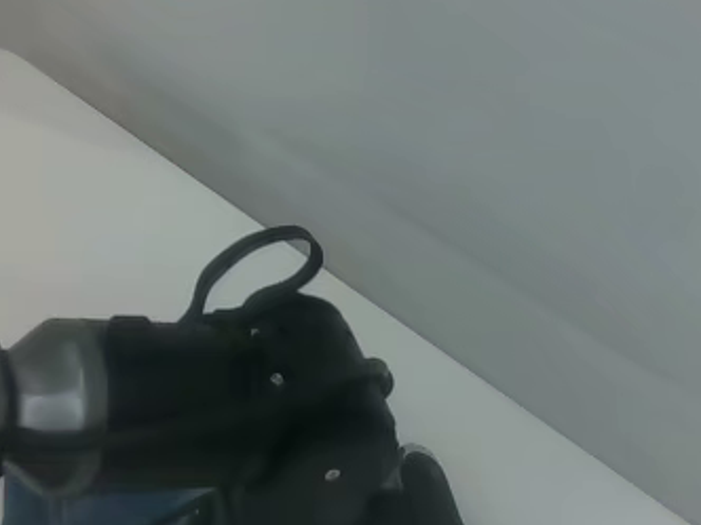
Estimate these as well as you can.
Looking at this photo, is the surface at [332, 479] farther from the camera than the surface at [226, 81]?
no
What's the camera's distance to the surface at [619, 154]? Measure in mm.
753
depth check: the surface at [191, 197] beyond the surface at [425, 26]?
yes
How far from the camera would you say the surface at [144, 72] is? Measure in mm.
1058
How far is the surface at [357, 336] from where the picture was taken? Measure in mm.
902
